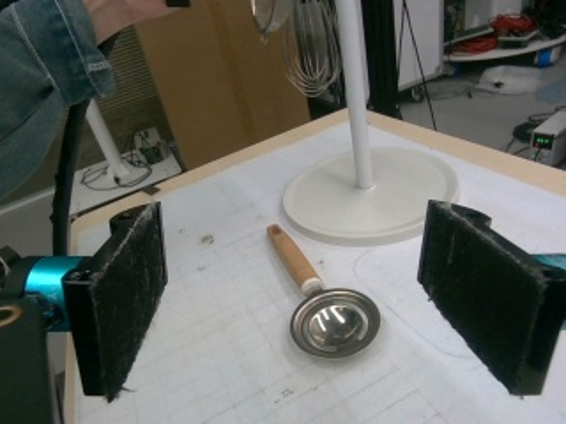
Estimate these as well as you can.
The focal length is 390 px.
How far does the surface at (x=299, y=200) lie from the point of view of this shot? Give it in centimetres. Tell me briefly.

48.9cm.

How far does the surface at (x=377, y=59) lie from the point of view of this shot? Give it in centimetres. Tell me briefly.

144.0cm.

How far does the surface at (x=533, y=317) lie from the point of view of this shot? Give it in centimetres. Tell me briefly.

6.9cm.

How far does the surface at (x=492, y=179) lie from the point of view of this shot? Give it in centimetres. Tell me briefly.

46.1cm.

